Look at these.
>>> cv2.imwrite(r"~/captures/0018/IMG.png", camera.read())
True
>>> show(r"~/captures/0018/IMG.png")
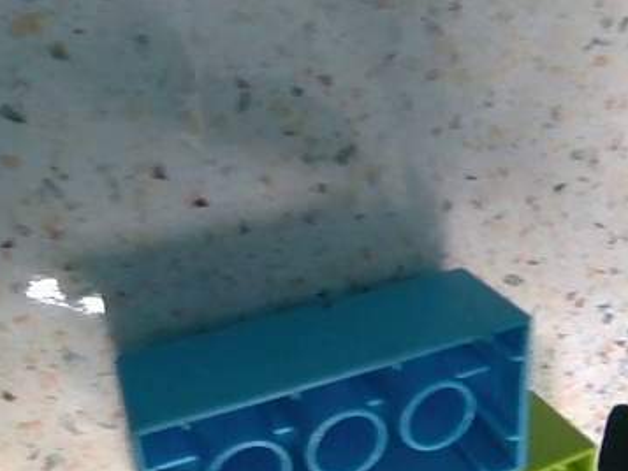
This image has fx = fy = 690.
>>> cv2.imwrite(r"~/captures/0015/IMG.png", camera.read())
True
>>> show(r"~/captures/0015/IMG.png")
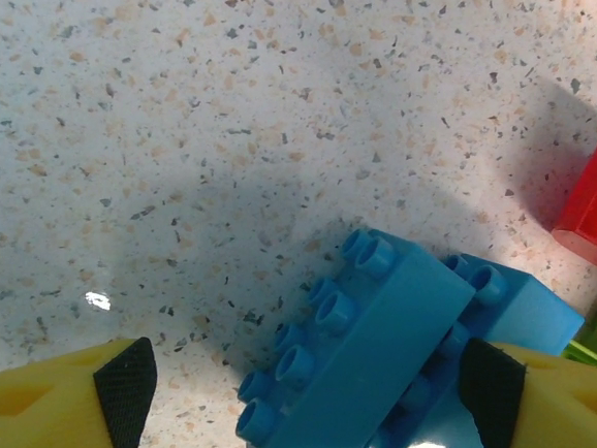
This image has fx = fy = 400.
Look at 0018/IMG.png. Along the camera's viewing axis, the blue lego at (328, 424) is 10.4 cm out.
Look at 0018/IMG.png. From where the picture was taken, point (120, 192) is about 10.2 cm away.
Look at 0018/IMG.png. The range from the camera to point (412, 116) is 11.6 cm.
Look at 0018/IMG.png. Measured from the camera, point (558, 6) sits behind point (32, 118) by 2.6 cm.
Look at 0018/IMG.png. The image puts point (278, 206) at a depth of 11.3 cm.
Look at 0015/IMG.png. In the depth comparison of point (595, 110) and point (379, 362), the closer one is point (379, 362).
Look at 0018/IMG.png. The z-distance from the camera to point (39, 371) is 10.8 cm.
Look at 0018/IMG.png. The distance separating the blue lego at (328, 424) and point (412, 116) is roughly 5.2 cm.
